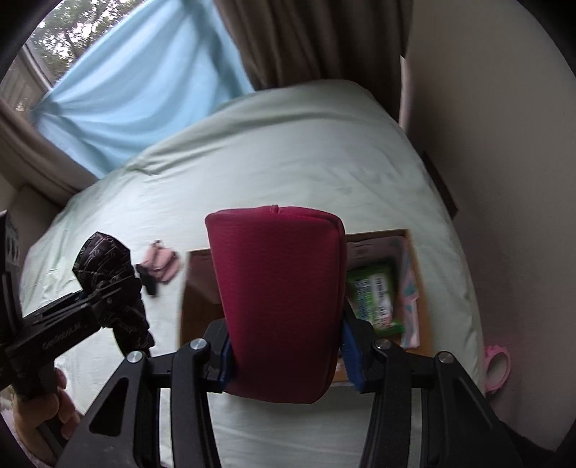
Can you see the magenta pouch? -> yes
Estimate the camera's range to the spot at (199, 324). Use cm. -> 27.2 cm
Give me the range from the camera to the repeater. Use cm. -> I'd need a view that shows the repeater, and this one doesn't.
